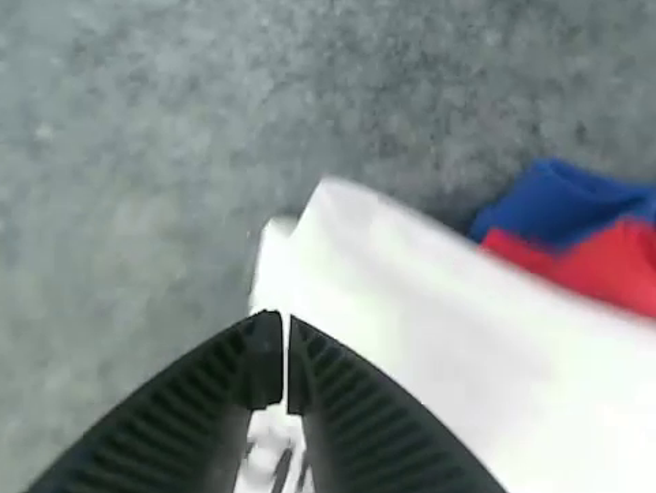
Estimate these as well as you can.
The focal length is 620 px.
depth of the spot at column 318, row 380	11.4 centimetres
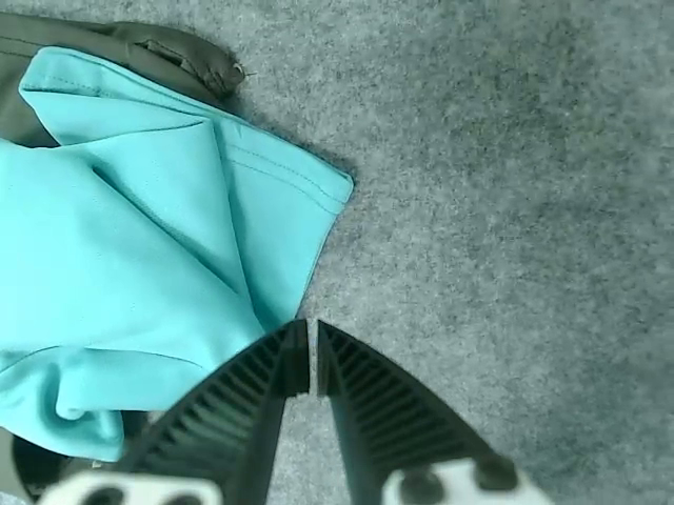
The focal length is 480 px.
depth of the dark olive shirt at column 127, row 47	17.6 centimetres
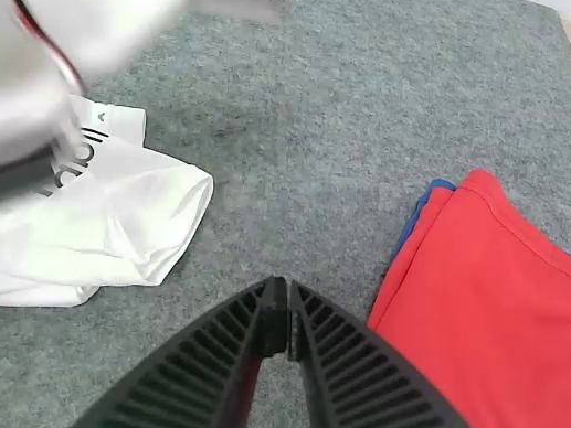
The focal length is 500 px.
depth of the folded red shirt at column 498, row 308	31.7 centimetres
